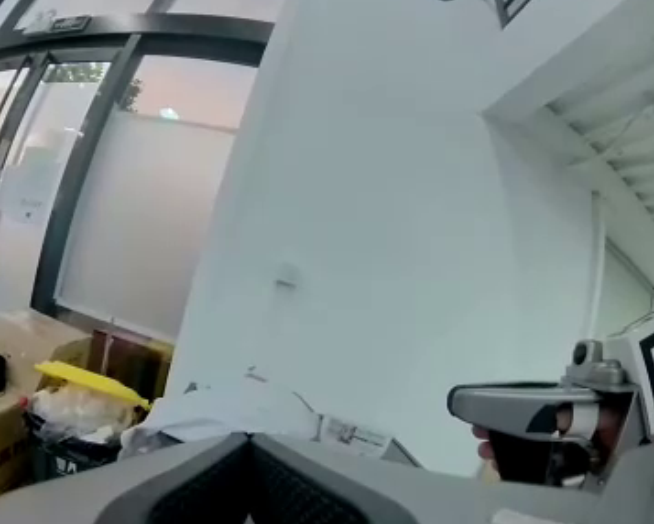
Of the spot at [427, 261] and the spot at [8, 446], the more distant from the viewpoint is the spot at [427, 261].
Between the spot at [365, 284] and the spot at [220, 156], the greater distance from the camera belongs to the spot at [220, 156].
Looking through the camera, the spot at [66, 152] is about 112.8 cm away.
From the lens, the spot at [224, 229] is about 101.9 cm away.
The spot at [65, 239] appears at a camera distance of 108.1 cm.
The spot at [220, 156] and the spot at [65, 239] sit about 98.9 cm from each other.
